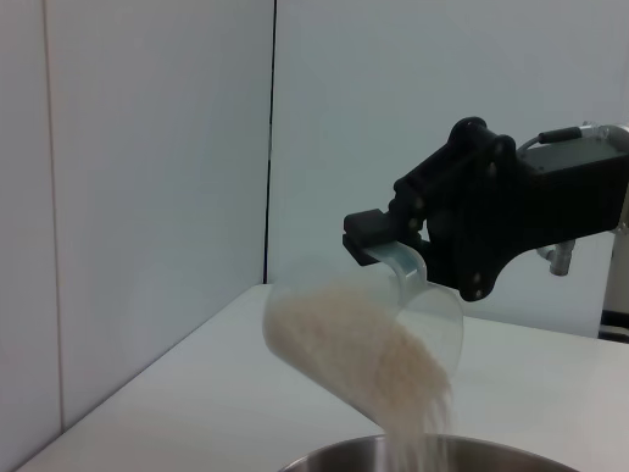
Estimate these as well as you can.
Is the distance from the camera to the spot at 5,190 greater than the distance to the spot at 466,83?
No
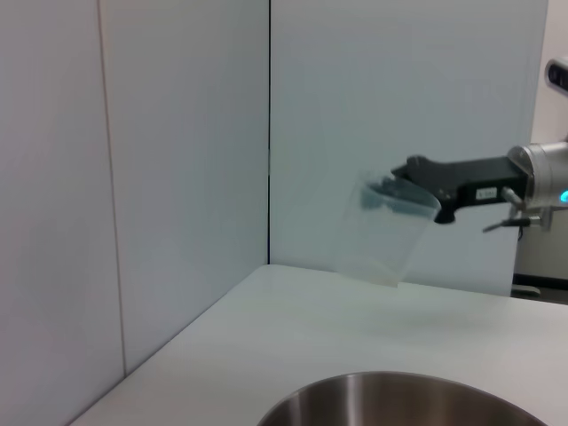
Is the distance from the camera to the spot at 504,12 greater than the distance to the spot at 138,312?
Yes
